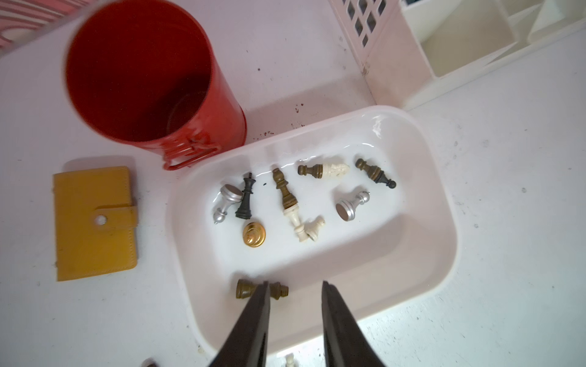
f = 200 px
Prompt: quick check: the silver pawn near (230,193) left or right of the tool tip
Response: Left.

Prompt: The silver pawn near (230,193): how far in front of the fingers, along the direction the hand points (inches)?
Response: 5.0 in.

